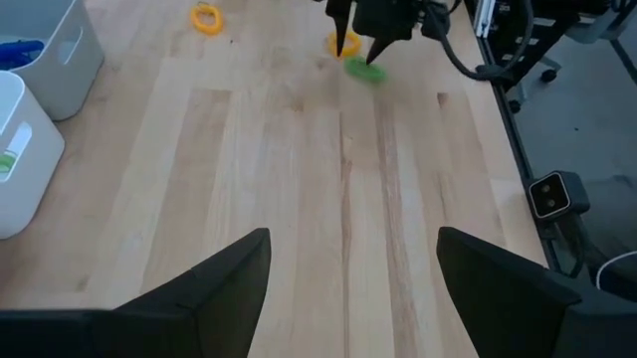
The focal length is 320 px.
1. In the camera image, the orange keychain @ [204, 28] is present on which side of the green keychain @ [370, 73]: right or left?
Left.
2. From the camera's view, which of the two is not the leftmost: the green keychain @ [370, 73] or the orange keychain @ [204, 28]?
The green keychain.
